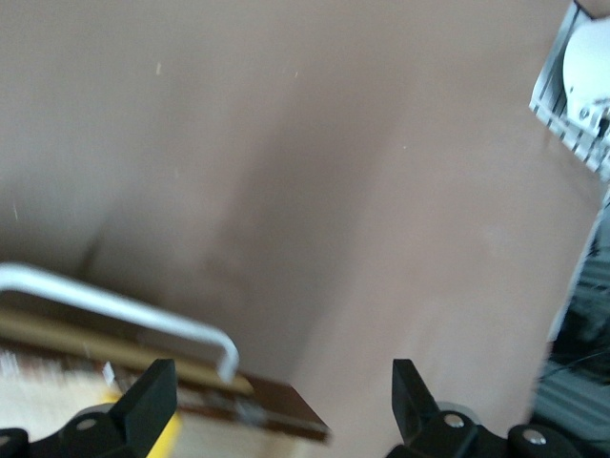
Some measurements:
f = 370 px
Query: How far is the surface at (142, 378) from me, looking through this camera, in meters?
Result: 0.134 meters.
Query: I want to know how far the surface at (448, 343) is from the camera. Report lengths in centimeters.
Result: 55.8 centimeters.
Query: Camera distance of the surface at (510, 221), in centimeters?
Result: 58.7 centimeters.
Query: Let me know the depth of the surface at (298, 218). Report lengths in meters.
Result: 0.443 meters.
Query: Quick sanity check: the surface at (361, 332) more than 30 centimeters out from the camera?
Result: Yes.
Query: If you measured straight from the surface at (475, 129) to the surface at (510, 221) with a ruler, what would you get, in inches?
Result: 6.4 inches.
